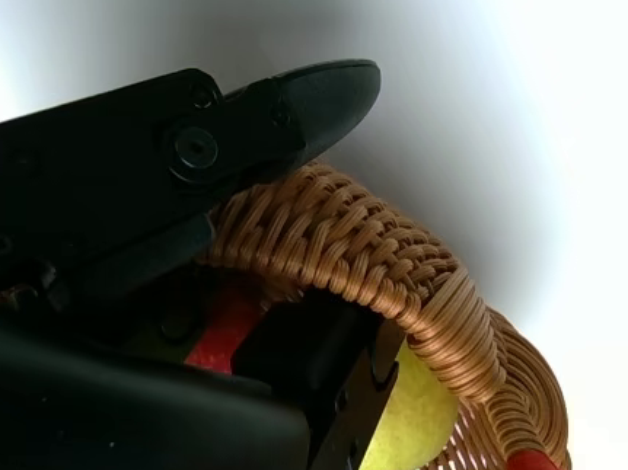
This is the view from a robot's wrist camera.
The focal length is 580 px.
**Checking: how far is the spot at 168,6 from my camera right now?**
~6.5 in

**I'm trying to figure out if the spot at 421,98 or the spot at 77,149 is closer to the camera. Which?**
The spot at 77,149

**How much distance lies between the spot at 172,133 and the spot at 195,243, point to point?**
~0.6 in

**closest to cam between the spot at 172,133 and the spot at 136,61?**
The spot at 172,133

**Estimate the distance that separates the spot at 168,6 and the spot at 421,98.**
~3.2 in

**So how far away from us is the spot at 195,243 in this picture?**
~3.3 in

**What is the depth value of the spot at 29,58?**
~7.0 in

